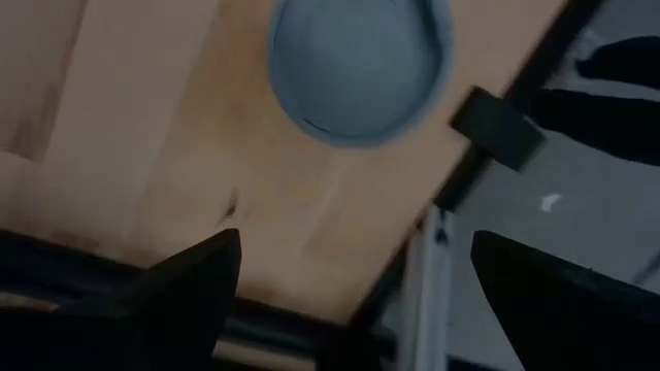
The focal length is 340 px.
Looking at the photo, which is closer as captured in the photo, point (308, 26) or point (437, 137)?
point (308, 26)

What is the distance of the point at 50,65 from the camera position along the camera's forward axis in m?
0.140

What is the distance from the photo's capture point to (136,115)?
0.154 m

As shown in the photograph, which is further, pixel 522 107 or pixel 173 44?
pixel 522 107

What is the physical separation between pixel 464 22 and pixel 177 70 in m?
0.137

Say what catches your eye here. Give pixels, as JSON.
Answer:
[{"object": "lone can", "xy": [359, 63]}]

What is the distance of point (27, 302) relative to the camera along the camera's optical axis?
6.39 inches

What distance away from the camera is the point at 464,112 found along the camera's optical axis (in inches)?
7.02

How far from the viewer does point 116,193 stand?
16.7 centimetres

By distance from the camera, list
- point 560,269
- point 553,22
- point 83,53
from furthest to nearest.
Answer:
point 553,22, point 83,53, point 560,269

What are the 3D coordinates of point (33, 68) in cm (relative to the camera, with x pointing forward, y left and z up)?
(13.9, 12.6, 5.1)

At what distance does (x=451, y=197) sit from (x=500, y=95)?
6.3 cm

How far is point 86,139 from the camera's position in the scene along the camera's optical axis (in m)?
0.154

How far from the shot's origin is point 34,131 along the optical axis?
5.87 inches

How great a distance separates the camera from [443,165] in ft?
0.633

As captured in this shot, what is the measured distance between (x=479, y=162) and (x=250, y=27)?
0.464 feet

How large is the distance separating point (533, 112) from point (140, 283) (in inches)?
8.05

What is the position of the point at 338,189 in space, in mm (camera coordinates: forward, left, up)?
(188, -4, 0)
